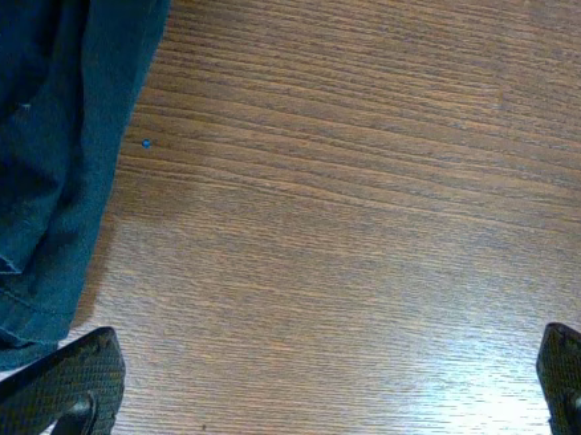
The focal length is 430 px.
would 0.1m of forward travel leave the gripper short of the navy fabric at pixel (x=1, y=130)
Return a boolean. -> False
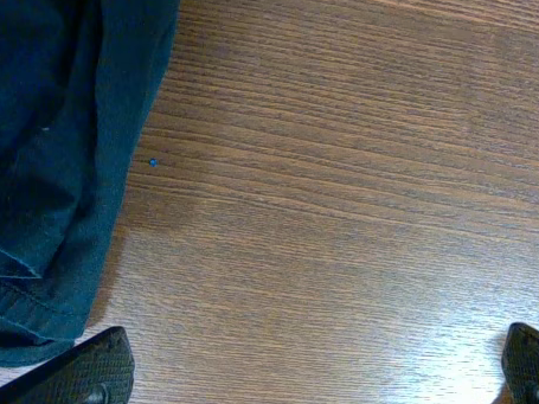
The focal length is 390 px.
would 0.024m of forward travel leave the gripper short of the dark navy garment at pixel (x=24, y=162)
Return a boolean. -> True
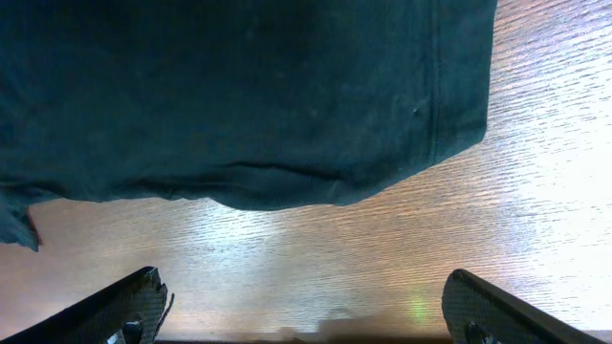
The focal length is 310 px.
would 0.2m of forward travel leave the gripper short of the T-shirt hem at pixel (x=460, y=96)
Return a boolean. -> False
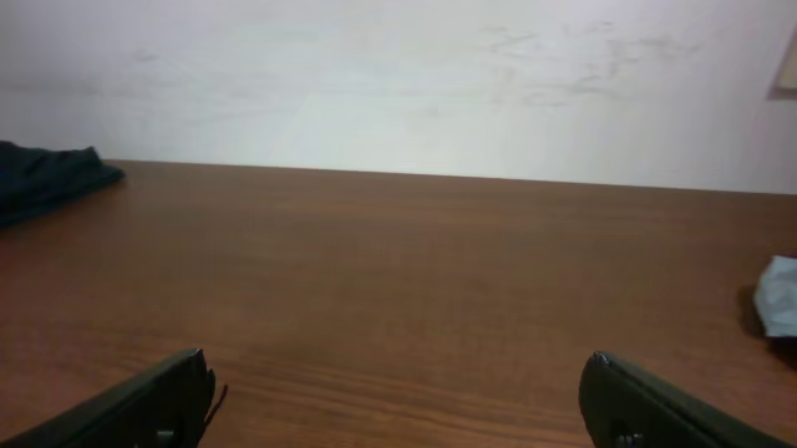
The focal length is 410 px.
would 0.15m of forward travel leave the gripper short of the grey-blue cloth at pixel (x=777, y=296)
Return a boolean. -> True
